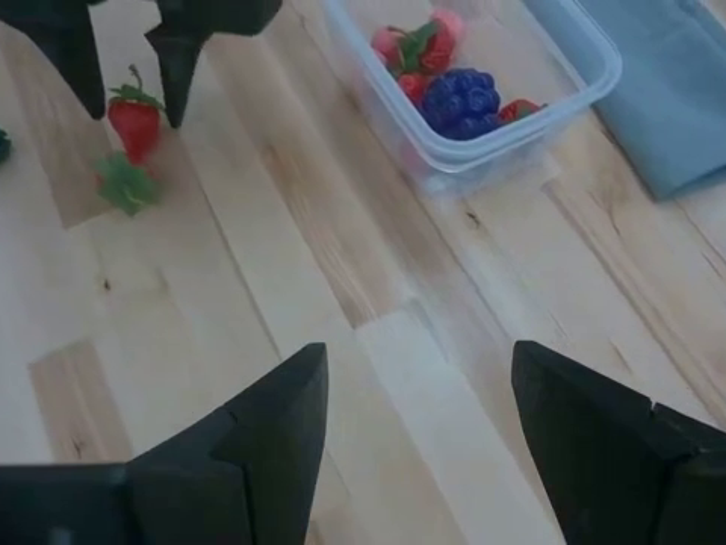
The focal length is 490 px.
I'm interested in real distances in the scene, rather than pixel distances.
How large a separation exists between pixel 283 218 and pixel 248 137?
7.0cm

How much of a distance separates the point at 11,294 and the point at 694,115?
45.7 centimetres

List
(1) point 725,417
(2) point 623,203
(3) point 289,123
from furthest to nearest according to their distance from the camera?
(3) point 289,123
(2) point 623,203
(1) point 725,417

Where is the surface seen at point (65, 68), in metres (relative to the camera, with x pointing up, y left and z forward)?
(0.121, 0.176, 0.295)

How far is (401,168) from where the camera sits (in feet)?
1.087

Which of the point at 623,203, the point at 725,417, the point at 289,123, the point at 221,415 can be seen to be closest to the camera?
the point at 221,415

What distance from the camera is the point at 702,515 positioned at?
0.052m

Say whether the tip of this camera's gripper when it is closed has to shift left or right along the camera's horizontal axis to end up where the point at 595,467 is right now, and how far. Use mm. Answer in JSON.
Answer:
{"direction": "right", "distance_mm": 21}

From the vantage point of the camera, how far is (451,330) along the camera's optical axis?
0.291 m

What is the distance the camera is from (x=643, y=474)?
61mm

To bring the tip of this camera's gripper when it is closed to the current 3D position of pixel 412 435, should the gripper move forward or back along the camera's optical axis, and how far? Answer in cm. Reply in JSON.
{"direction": "forward", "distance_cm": 16.1}

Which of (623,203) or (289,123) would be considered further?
(289,123)

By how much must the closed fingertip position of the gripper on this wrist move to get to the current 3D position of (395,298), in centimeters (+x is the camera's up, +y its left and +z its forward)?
(0.3, -0.6, 19.0)

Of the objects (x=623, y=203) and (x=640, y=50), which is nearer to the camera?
(x=623, y=203)

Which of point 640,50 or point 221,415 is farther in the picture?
point 640,50

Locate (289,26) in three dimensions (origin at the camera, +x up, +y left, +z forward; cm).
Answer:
(18.9, 5.6, 38.0)

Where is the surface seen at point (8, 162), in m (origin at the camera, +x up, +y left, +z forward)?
(0.075, 0.241, 0.339)

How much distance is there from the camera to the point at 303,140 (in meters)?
0.342

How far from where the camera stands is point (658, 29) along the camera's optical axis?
0.355 m

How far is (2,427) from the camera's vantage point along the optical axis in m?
0.276

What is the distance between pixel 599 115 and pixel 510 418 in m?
0.223

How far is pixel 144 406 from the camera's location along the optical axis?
0.913ft

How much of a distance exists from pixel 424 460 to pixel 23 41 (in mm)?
419

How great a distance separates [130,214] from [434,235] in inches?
7.76

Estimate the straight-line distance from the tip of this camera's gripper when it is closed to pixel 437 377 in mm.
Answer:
179

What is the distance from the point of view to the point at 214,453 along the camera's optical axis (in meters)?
0.061

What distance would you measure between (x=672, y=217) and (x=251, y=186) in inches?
10.92
